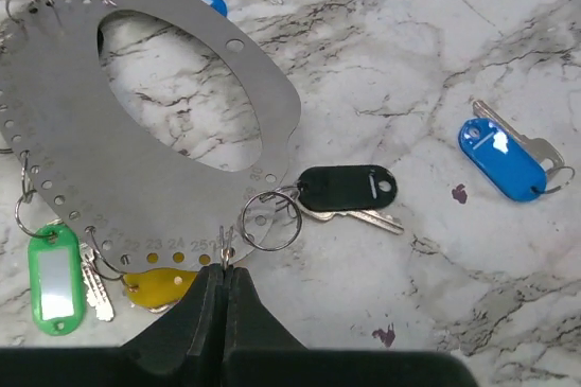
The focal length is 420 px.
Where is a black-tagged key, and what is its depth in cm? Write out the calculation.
Pixel: (358, 187)
Endpoints: (300, 190), (397, 186)
Apparent size = √((397 − 300)² + (190 − 186)²) = 97 px
Real size ≈ 4.7 cm
Depth = focal length × real size ÷ apparent size = 420 × 4.7 ÷ 97 = 20.4 cm
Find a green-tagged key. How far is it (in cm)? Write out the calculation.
Pixel: (54, 259)
Endpoints: (51, 224), (61, 334)
Apparent size = √((61 − 51)² + (334 − 224)²) = 110 px
Real size ≈ 4.9 cm
Depth = focal length × real size ÷ apparent size = 420 × 4.9 ÷ 110 = 18.7 cm
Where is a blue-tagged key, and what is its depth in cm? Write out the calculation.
Pixel: (492, 150)
Endpoints: (466, 123), (538, 195)
Apparent size = √((538 − 466)² + (195 − 123)²) = 102 px
Real size ≈ 4.9 cm
Depth = focal length × real size ÷ apparent size = 420 × 4.9 ÷ 102 = 20.2 cm
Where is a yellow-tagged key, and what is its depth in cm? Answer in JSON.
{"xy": [153, 288], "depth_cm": 17.9}
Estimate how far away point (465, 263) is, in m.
0.193
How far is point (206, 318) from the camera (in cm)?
9.8
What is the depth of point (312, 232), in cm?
19.4
